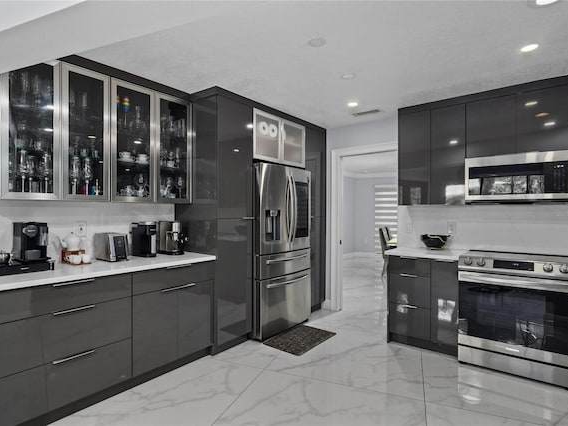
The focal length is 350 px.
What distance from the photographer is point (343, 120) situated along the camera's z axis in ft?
13.9

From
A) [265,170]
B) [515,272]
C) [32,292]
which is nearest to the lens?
[32,292]

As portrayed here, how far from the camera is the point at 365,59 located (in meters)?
2.58

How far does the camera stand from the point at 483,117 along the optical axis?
3331 mm

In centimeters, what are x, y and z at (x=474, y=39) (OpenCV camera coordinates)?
(122, -111, 229)

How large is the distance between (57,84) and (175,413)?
2.36 metres

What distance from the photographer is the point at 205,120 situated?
10.6 ft

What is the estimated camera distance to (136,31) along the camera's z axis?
1.44 meters

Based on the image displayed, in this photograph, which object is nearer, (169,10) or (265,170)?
(169,10)

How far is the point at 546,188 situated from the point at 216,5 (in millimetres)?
3030

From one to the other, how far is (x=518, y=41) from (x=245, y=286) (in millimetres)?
2868

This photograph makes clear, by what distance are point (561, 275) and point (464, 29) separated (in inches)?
75.4

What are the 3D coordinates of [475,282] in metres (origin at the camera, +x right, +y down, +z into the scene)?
(1.61, 0.59, 3.02)

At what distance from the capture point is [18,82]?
2.18 m

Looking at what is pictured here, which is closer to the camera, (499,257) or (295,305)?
(499,257)

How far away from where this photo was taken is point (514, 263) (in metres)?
2.87

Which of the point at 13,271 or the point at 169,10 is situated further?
the point at 13,271

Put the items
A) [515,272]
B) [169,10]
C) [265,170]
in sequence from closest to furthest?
[169,10], [515,272], [265,170]

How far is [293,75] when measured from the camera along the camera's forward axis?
287cm

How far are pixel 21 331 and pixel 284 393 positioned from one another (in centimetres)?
173

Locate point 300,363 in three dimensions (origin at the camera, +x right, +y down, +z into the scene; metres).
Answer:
(0.14, 1.31, 3.04)

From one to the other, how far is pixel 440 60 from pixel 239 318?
277cm

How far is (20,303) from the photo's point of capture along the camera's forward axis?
193 centimetres
